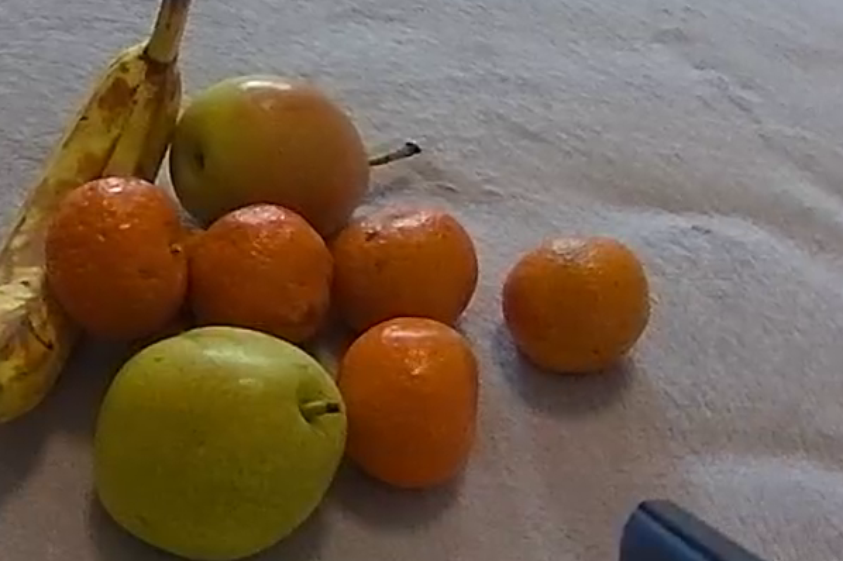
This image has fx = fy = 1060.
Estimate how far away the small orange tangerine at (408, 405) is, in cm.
29.6
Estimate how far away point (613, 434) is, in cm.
32.0
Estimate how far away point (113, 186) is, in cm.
30.8
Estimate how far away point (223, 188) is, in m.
0.343
